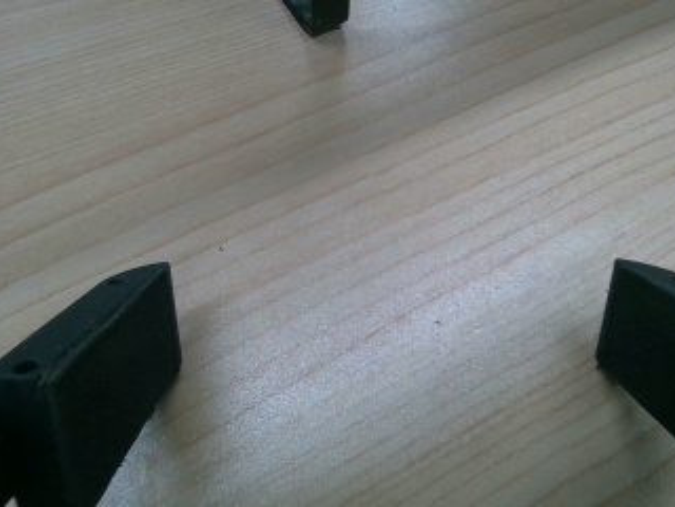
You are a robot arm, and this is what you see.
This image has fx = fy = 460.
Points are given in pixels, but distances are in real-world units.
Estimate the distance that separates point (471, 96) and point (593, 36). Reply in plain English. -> About 6.4 cm.
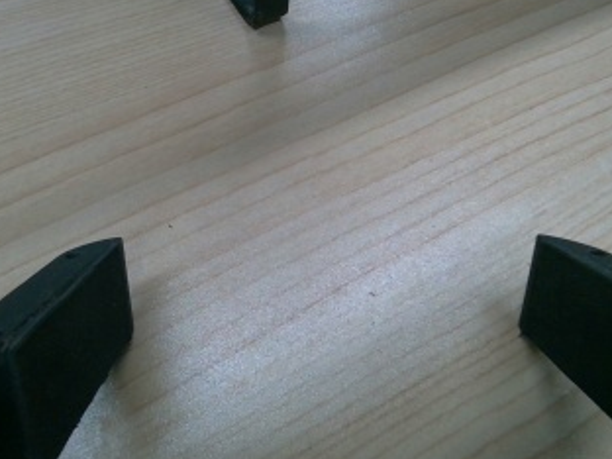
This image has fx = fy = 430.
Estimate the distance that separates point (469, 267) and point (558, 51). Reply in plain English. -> About 11.2 cm.
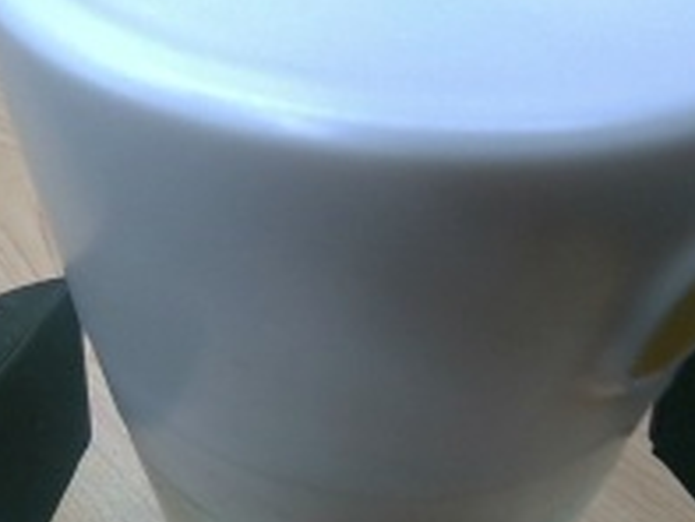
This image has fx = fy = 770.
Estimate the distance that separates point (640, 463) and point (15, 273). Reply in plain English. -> About 15.4 cm.
